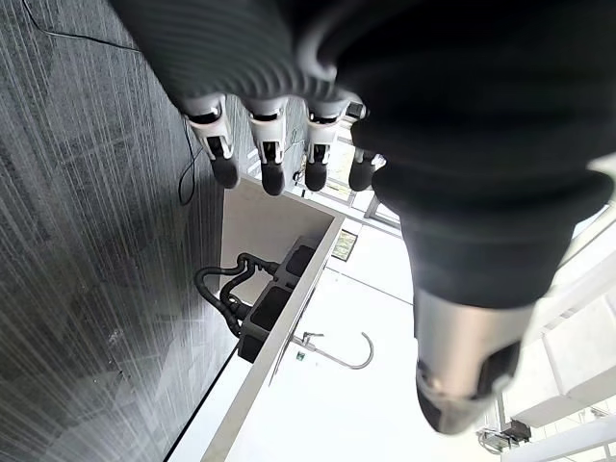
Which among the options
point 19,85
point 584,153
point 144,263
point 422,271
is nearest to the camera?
point 584,153

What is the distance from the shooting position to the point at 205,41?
3.24 inches

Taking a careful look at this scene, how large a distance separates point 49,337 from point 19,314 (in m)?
0.165

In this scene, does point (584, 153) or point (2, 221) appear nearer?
point (584, 153)

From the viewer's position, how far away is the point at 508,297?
0.085m

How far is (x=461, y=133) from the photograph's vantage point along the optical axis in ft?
0.211

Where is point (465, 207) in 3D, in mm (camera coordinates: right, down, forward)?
(37, -10, 74)

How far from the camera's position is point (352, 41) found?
2.76 inches

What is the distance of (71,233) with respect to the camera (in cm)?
86.7

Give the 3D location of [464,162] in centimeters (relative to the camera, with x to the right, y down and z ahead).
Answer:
(3.3, -1.9, 6.7)

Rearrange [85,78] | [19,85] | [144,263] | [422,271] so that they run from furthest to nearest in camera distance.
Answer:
[144,263] → [85,78] → [19,85] → [422,271]

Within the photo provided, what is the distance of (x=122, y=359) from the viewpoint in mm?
1382

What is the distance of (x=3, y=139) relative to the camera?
2.033ft

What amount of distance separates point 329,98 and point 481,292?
0.078m

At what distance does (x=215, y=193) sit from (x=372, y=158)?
1.470 meters

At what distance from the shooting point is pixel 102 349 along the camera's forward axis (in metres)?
1.214

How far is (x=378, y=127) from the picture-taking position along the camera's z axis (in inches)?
3.16

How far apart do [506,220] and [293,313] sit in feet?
3.224

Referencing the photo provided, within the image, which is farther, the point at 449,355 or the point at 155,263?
the point at 155,263

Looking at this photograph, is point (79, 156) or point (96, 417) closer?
point (79, 156)

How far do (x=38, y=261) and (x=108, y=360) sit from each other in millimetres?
663

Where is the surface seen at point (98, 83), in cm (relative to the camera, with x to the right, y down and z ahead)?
(-54.7, -42.1, 76.3)

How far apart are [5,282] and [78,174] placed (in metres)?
0.321
